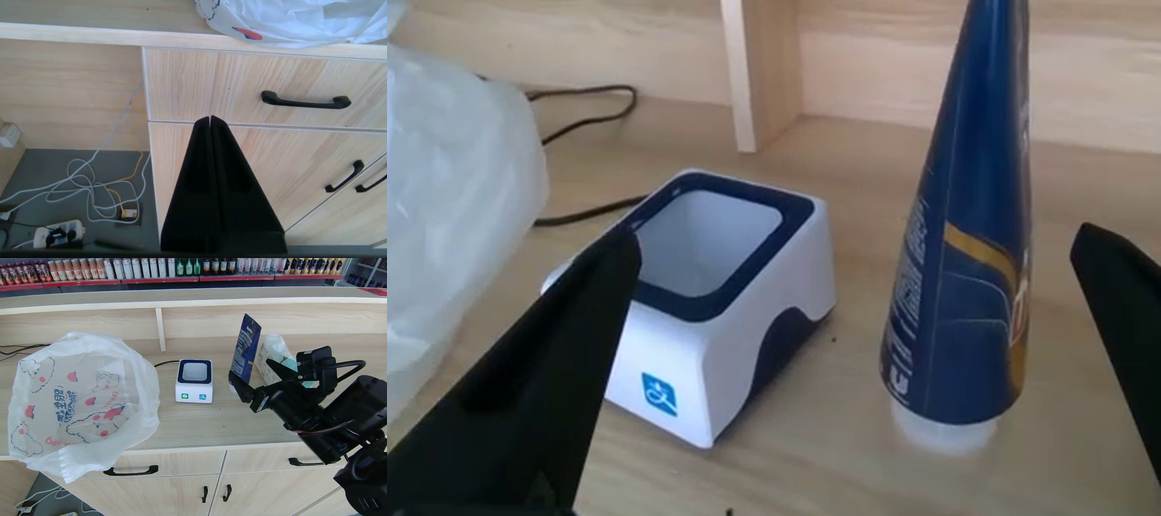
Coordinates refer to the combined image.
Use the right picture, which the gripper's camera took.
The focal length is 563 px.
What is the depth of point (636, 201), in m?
0.41
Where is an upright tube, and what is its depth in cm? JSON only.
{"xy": [968, 217], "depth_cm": 14.8}
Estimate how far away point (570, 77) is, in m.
0.62
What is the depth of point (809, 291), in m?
0.27
